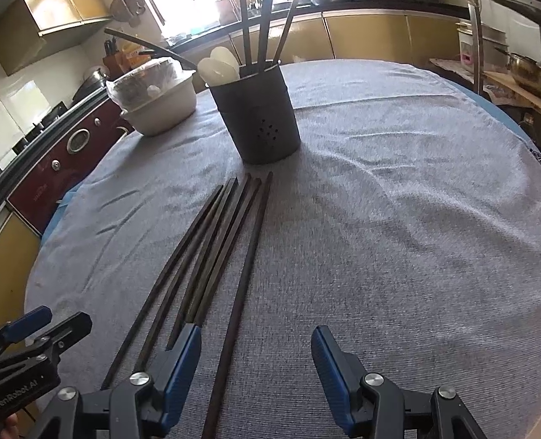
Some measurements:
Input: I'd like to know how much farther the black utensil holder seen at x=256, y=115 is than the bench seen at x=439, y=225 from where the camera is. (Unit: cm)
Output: About 7.3 cm.
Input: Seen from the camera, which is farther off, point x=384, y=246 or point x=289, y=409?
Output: Point x=384, y=246 sits farther back.
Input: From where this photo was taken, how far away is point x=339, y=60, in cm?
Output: 56.9 cm.
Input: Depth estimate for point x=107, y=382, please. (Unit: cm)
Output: Close to 14.8 cm.
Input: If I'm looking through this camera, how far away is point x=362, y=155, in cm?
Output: It's 25.1 cm away.
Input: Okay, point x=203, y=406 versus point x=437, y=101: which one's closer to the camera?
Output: Pretty sure it's point x=203, y=406.
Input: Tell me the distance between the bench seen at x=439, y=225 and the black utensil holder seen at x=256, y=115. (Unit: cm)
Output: That's roughly 19.1 cm.
